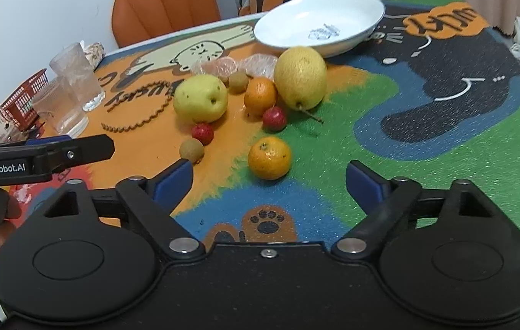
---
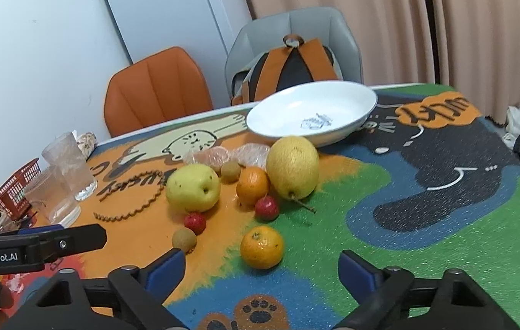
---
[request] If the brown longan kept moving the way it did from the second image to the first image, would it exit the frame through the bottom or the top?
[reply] the top
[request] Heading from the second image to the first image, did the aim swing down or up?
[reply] down
